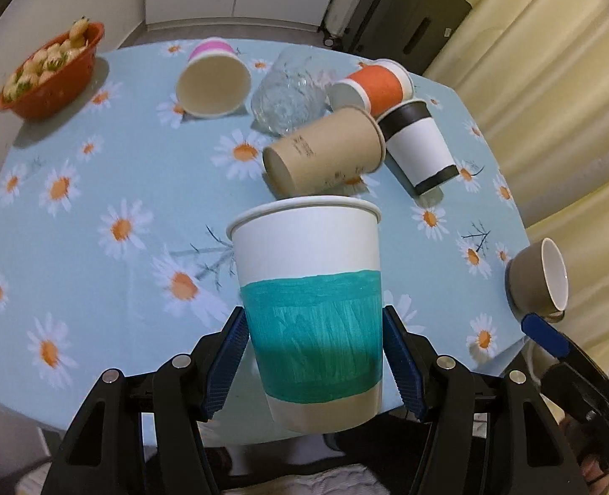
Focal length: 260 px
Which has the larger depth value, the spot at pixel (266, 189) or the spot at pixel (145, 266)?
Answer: The spot at pixel (266, 189)
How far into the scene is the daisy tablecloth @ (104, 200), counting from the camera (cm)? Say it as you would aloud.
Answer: Eighteen centimetres
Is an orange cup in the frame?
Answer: Yes
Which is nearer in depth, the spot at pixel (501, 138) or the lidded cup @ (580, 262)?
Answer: Not found
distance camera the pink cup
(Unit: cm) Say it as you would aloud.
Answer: Twenty centimetres
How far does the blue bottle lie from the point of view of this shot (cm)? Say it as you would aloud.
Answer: Blue bottle not found
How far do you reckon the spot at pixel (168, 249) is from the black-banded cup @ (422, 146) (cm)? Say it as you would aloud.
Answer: Twenty-five centimetres
